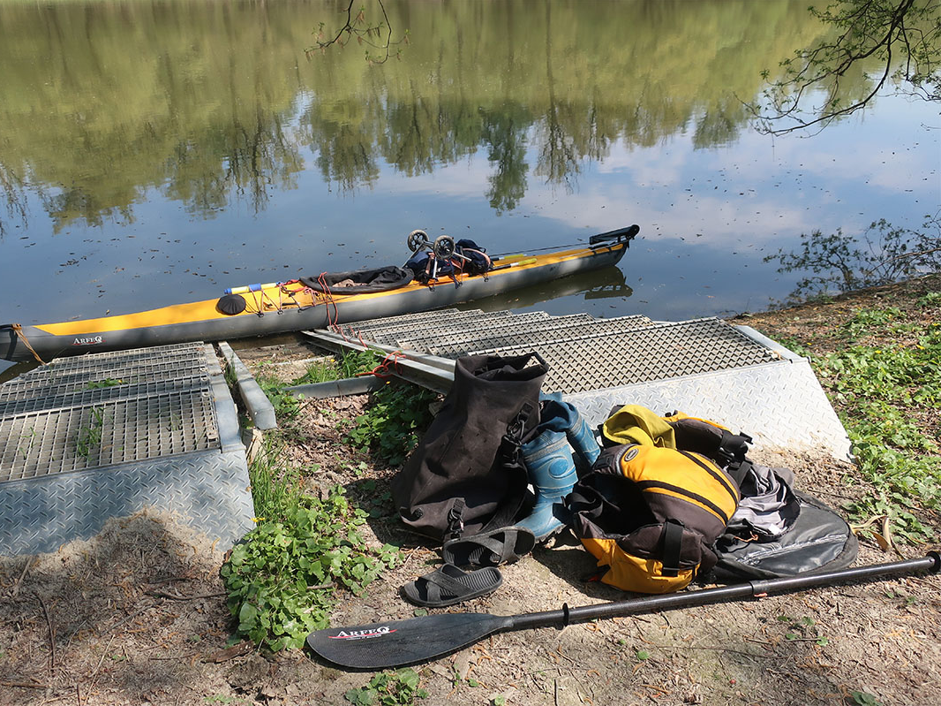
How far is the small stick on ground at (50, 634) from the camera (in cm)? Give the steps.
Endpoints: (37, 591), (53, 676)
Physical size ≈ 32.1 cm
Size in pixels = √((53 − 37)² + (676 − 591)²) = 86 px
Focal length ≈ 700 px
Distance = focal length × physical size ÷ size in pixels = 700 × 32.1 ÷ 86 = 261.3 cm
